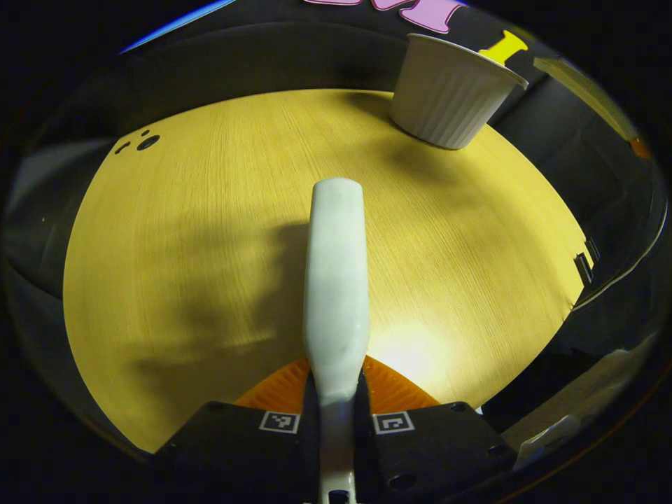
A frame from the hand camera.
[INFO] wooden desktop in frame: 1
[INFO] nearest to cam (the point at (355, 271)|the point at (267, 177)): the point at (355, 271)
[INFO] measured distance the point at (338, 421) to the point at (523, 255): 0.349 m
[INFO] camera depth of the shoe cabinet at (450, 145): not in view
